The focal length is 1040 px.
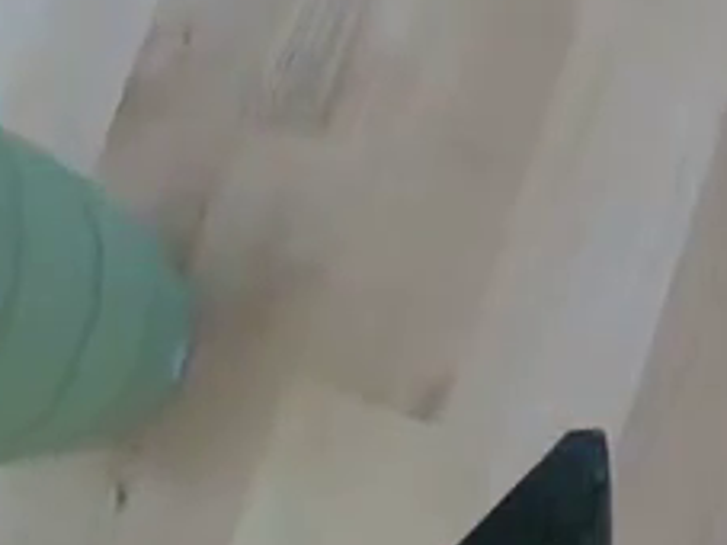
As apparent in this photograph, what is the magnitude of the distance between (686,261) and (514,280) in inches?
1.77

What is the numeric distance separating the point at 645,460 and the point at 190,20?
0.653 ft

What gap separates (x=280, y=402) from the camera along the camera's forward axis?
28.9cm

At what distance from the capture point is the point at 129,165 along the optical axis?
0.337 meters

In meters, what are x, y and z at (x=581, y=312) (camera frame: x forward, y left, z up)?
(0.253, -0.054, -0.010)

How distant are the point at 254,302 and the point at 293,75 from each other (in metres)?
0.068

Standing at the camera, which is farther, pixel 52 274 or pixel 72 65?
pixel 72 65

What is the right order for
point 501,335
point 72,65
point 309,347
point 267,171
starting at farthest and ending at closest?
point 72,65
point 267,171
point 309,347
point 501,335

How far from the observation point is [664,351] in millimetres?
240

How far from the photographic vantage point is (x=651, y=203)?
0.821ft

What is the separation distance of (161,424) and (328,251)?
68 mm

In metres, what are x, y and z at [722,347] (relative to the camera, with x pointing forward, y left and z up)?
(0.233, -0.084, -0.018)

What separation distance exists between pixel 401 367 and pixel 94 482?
100mm

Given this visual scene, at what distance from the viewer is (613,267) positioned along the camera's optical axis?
0.824 feet

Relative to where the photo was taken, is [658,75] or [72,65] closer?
[658,75]

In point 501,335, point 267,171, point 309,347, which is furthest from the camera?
point 267,171

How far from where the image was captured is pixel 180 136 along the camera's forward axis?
1.083 ft

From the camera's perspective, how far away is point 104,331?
0.871 feet

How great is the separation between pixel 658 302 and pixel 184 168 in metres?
0.153

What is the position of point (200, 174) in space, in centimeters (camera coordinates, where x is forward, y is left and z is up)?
(32.3, 4.6, 2.9)

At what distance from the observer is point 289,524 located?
0.279 m

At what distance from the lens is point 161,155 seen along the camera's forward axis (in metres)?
0.332

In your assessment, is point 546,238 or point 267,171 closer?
point 546,238
